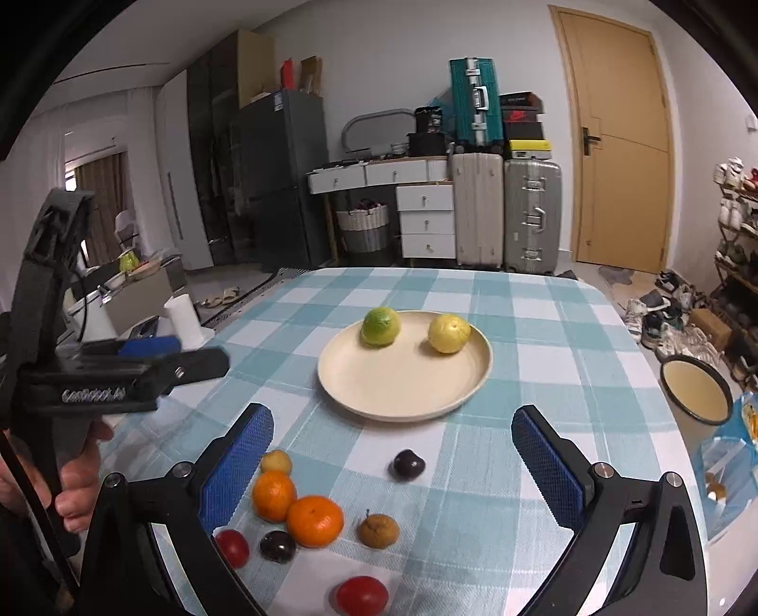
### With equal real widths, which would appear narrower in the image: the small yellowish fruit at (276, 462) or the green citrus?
the green citrus

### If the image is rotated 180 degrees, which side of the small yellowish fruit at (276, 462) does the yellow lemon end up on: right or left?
left

